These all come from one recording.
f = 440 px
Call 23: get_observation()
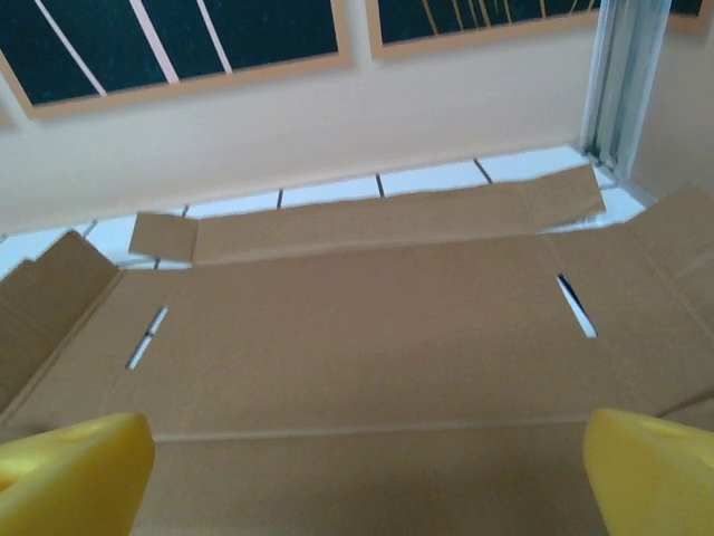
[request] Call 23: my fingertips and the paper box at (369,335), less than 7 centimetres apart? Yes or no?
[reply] No
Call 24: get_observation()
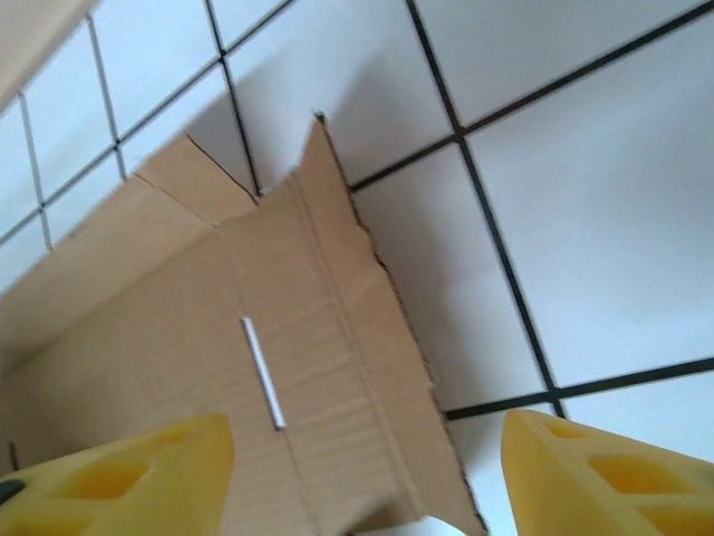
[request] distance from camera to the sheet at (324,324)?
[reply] Approx. 19.8 centimetres
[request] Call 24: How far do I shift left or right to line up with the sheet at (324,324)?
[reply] Left: 1.7 centimetres
